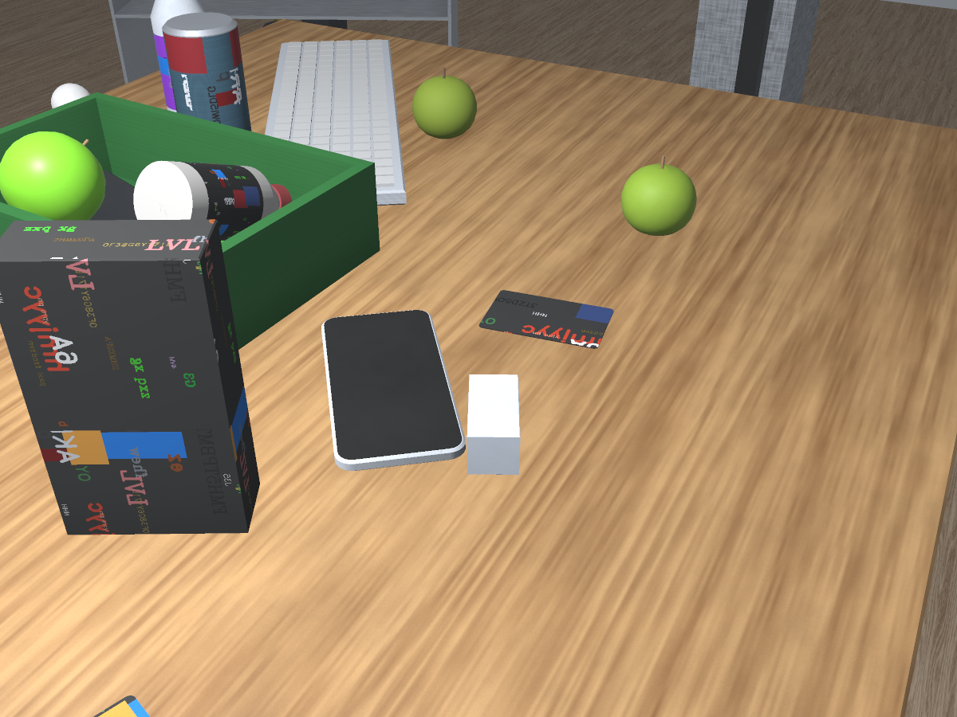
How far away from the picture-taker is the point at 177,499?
51.7 centimetres

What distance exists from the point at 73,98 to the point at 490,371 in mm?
593

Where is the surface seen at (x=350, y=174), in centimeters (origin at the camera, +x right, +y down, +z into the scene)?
(-9.4, -13.5, 73.4)

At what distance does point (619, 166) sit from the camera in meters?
0.931

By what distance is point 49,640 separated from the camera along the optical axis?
0.473 m

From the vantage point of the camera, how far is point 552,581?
1.656 feet

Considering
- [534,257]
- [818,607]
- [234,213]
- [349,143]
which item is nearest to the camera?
[818,607]

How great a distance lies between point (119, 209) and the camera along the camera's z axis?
2.546 feet

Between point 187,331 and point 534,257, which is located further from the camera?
point 534,257

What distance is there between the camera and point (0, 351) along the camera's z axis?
674 millimetres

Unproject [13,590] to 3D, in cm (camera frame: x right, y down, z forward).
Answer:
(-23.3, 11.6, 49.8)

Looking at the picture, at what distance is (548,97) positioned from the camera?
108.4 centimetres

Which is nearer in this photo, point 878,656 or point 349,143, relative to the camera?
point 878,656

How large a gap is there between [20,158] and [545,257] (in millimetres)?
390

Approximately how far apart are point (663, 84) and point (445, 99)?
30.2 cm

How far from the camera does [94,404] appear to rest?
481 millimetres

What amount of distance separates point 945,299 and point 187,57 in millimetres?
658
